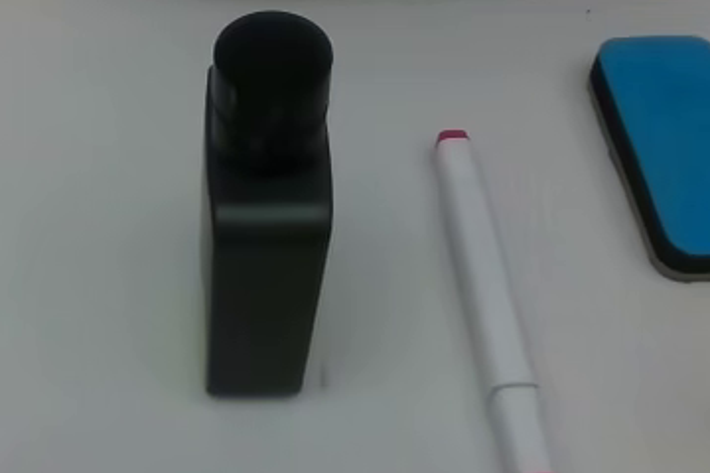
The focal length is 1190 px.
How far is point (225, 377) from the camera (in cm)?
39.9
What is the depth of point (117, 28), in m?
0.52
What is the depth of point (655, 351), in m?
0.43
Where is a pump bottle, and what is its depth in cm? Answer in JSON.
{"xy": [267, 239], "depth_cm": 33.3}
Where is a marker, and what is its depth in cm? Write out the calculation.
Position in the image: (494, 310)
Endpoints: (470, 324), (516, 313)
Apparent size = sqrt((516 - 470)^2 + (324 - 313)^2) = 47 px
Actual size ≈ 1.6 cm
Depth = focal length * actual size / apparent size = 1190 * 1.6 / 47 = 40.5 cm
